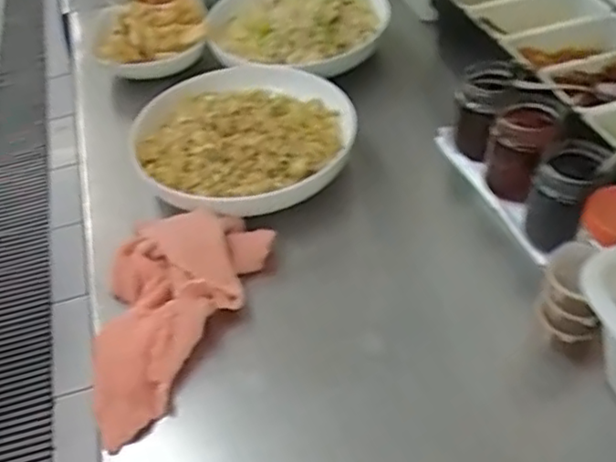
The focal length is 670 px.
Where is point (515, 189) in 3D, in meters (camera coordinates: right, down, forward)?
(0.203, -0.041, 0.663)

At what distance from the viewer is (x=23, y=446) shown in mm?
1488

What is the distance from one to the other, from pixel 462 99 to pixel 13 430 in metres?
1.395

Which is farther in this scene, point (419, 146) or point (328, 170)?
point (419, 146)

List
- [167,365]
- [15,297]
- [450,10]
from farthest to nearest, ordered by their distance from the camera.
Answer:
[15,297], [450,10], [167,365]

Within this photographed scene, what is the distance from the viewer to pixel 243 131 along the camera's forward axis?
63.3 cm

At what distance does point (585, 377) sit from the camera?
0.526 meters

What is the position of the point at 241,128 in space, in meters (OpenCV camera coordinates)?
(-0.064, -0.098, 0.636)

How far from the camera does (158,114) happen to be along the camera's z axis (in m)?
0.707

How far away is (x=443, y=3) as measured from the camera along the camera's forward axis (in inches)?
31.59

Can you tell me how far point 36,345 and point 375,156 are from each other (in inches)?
48.42

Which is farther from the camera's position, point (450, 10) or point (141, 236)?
point (450, 10)

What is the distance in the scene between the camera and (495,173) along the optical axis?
0.652 metres

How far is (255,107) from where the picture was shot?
653 millimetres

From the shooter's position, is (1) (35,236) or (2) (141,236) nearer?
(2) (141,236)

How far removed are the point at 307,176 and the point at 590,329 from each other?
0.923 feet

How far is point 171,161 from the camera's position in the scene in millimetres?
668

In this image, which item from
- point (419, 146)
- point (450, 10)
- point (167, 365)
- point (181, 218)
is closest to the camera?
point (167, 365)

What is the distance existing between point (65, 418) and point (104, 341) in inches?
44.66

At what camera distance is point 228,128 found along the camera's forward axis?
0.641 metres

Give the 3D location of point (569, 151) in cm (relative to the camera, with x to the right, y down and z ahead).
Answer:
(21.9, -6.7, 56.9)

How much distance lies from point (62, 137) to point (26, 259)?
0.656m

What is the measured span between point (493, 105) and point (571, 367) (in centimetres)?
25.9
